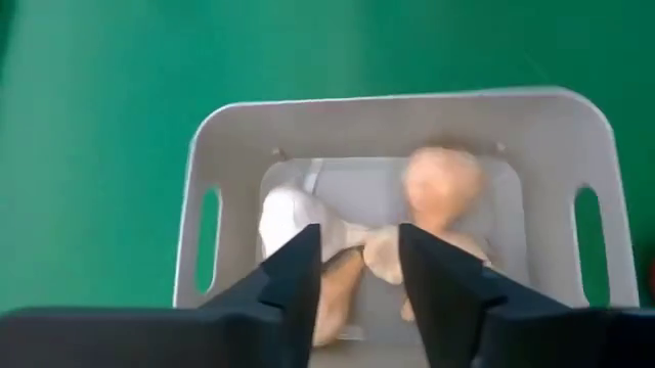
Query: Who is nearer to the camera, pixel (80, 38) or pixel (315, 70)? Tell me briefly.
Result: Pixel (315, 70) is closer.
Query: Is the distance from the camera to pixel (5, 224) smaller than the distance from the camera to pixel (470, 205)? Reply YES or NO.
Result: NO
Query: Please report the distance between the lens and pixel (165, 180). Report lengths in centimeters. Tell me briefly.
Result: Its depth is about 26.3 cm.
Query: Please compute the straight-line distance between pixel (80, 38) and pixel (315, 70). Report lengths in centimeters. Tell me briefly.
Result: Close to 23.5 cm.
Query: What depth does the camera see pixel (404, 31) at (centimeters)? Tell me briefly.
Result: About 25.5 cm.
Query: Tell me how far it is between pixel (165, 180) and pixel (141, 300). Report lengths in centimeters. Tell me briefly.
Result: Just about 9.2 cm.
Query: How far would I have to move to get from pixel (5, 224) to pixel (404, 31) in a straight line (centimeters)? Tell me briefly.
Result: approx 36.9 cm
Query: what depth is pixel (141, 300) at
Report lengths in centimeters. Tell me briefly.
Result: It's 24.6 cm away.
